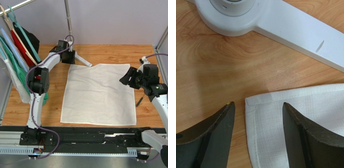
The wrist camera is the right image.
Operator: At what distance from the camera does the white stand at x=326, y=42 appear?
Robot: 0.153 m.
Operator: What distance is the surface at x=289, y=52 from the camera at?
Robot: 0.168 m.
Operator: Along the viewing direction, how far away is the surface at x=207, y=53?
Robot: 0.152 m.
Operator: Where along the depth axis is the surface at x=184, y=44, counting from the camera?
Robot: 0.146 m.
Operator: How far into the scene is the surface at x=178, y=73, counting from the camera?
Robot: 0.150 m.
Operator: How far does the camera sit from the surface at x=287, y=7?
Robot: 0.140 m.
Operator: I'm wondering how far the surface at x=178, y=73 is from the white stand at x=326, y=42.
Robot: 0.142 m.
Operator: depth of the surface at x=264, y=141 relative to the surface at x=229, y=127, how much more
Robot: 0.061 m.
